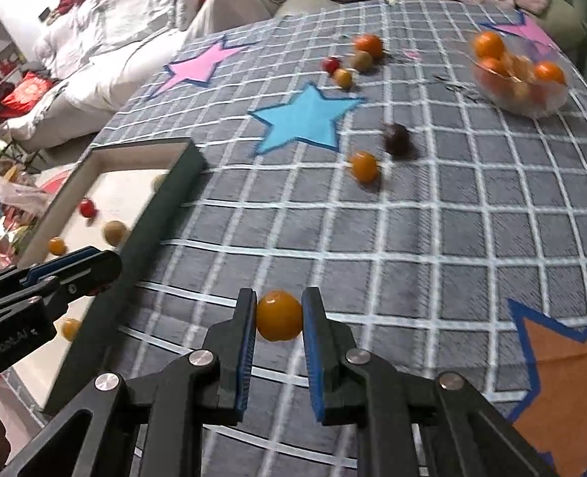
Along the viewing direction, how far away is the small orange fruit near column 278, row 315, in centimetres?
That's 11.2 centimetres.
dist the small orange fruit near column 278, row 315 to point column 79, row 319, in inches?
roughly 9.3 inches
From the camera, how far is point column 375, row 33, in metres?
The depth is 0.379 metres.
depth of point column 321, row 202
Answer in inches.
Somewhere near 9.3 inches.
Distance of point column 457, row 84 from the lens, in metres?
0.271 metres.
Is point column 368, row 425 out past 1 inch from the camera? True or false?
True.
